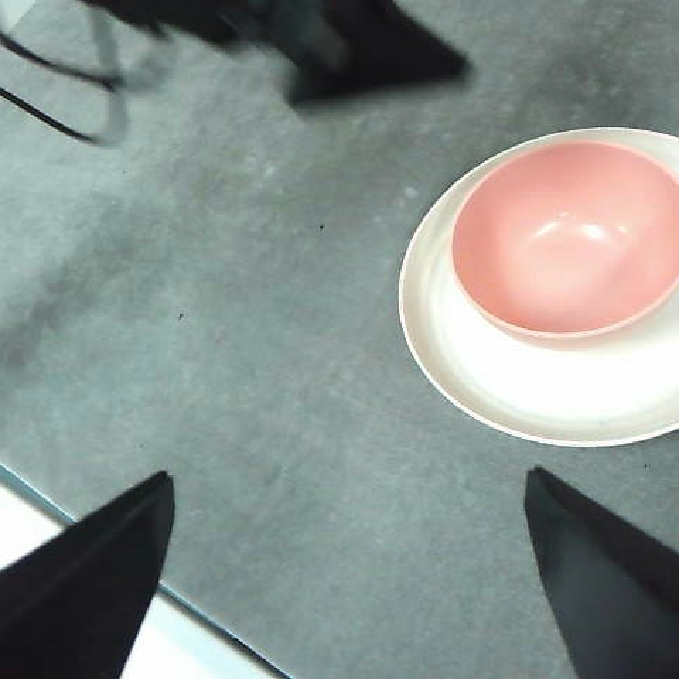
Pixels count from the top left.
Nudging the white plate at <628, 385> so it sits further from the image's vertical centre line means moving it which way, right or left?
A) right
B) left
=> A
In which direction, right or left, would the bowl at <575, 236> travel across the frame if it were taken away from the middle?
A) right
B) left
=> A
